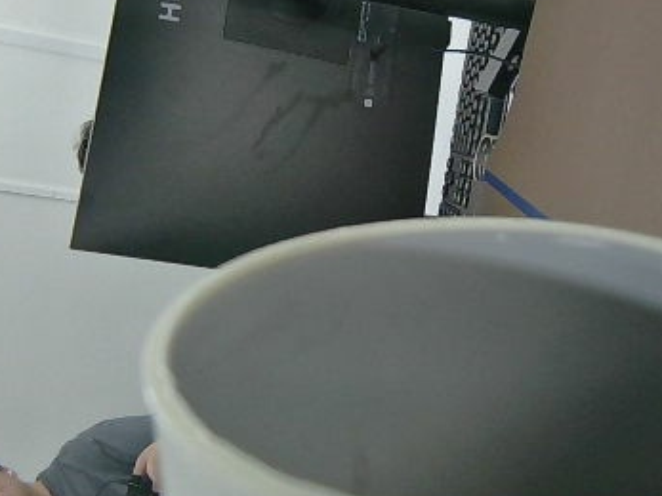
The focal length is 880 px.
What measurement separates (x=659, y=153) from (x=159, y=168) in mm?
459

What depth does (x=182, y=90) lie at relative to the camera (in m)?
0.807

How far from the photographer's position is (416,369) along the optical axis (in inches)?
5.76

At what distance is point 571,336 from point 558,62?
0.552 m

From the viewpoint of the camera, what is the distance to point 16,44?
98.53 inches

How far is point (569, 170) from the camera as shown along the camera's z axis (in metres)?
0.615

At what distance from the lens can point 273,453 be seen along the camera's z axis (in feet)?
0.454

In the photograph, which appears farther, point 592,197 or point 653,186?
point 592,197

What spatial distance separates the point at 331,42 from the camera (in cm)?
84.1

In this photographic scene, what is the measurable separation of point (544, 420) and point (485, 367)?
13mm

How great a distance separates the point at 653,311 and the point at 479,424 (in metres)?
0.034

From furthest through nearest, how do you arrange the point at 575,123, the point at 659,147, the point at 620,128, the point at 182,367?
the point at 575,123 > the point at 620,128 > the point at 659,147 > the point at 182,367

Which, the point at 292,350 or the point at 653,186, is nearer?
the point at 292,350

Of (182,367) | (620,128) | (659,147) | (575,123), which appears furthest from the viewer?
(575,123)

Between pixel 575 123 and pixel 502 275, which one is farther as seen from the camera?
pixel 575 123

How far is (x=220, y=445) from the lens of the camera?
0.094 meters

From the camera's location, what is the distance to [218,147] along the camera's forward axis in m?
0.813

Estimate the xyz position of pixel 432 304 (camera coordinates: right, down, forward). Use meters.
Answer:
(0.017, 0.009, 0.146)

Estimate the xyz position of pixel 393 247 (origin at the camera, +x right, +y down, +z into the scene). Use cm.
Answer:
(1.0, 0.0, 14.4)

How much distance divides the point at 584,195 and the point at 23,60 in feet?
7.361

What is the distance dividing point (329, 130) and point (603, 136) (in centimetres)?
32.7

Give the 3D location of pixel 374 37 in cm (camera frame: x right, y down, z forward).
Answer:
(4.3, -20.7, 85.3)

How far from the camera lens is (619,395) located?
14.3 centimetres
